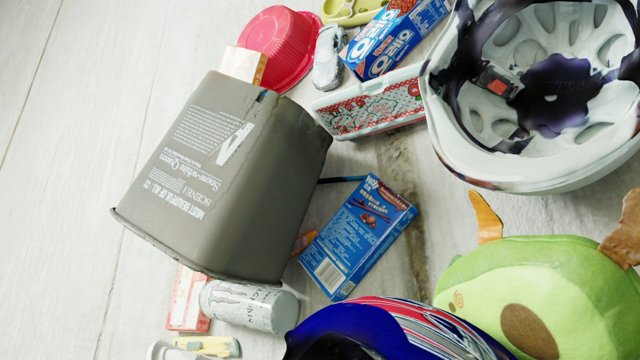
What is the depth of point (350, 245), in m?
0.587
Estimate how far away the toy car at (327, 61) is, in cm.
76.6
